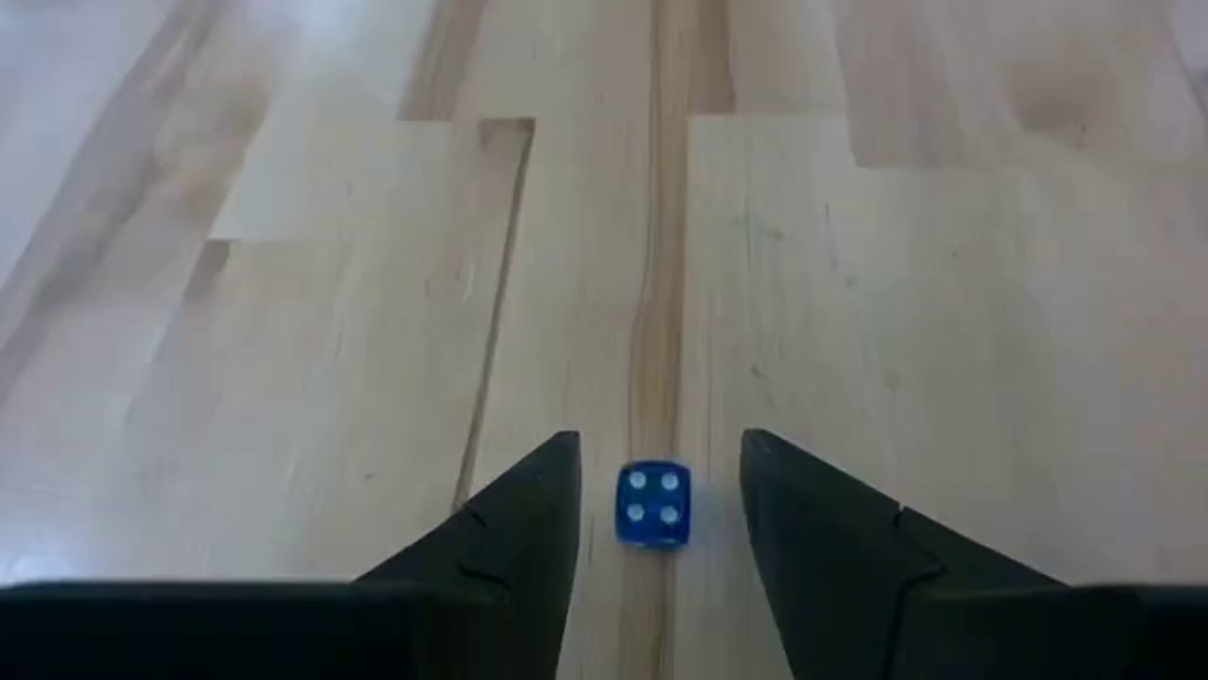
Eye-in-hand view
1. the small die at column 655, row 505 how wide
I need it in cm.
Around 1.4 centimeters, I'd say.
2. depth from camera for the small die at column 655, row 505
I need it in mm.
Estimated at 116 millimeters.
